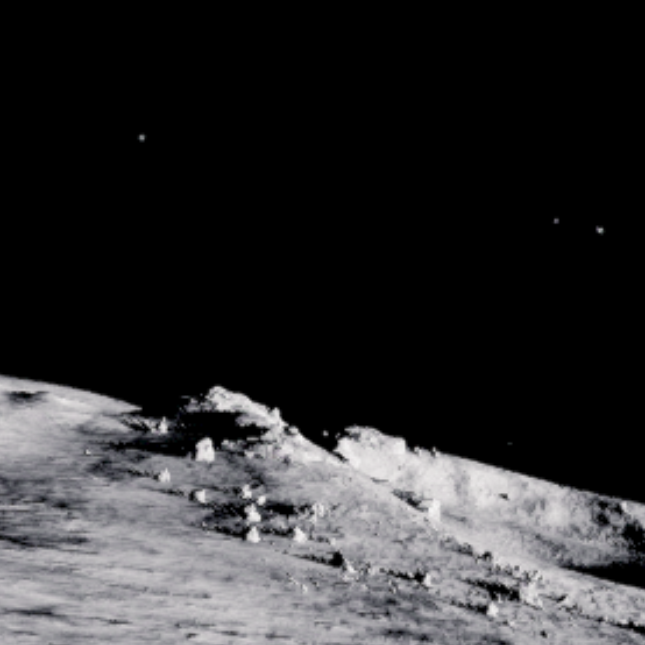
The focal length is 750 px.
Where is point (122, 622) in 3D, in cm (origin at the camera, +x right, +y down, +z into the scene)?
(-457, 685, 1623)

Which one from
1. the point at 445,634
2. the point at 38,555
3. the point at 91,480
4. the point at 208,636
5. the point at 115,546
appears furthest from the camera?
the point at 91,480

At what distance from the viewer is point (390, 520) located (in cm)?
7836

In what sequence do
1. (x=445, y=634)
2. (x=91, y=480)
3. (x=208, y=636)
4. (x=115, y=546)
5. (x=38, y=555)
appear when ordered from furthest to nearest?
(x=91, y=480), (x=115, y=546), (x=445, y=634), (x=38, y=555), (x=208, y=636)

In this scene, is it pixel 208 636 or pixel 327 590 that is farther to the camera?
pixel 327 590

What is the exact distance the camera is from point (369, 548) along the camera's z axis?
61551 mm

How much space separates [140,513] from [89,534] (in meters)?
16.0

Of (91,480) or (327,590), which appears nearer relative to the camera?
(327,590)

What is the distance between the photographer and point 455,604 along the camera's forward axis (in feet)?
143

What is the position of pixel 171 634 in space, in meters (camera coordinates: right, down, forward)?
(-3.53, 7.23, 16.60)

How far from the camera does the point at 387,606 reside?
35.3 meters

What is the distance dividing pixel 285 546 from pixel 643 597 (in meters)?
49.3

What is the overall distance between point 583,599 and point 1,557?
5610 cm

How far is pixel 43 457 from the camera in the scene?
7534 centimetres

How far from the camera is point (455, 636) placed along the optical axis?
102 feet

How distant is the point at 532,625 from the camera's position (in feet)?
142

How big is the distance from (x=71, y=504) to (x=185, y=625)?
3193 cm

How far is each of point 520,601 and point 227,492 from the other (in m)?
31.8

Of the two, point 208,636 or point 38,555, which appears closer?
point 208,636

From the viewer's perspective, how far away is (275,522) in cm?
6467

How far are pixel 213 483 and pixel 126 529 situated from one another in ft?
126

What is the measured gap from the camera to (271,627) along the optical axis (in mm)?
21924

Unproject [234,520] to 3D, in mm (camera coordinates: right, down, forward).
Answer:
(-7645, 16815, 61077)
